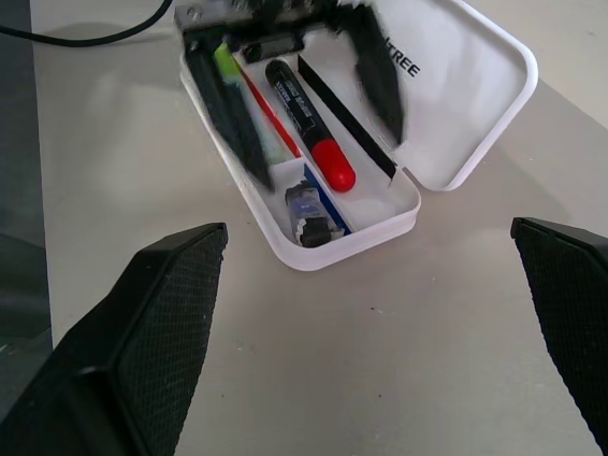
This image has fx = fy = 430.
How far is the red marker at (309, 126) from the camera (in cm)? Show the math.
Physical size ≈ 1.8 cm
Edge pixels: (298, 133), (322, 119)
Size in the image = √((322 - 298)² + (133 - 119)²) = 28 px
Depth = focal length · physical size / size in the image = 430 · 1.8 / 28 = 27.6 cm
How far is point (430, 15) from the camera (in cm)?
24.5
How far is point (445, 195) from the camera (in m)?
0.273
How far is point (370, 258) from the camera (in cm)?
23.5
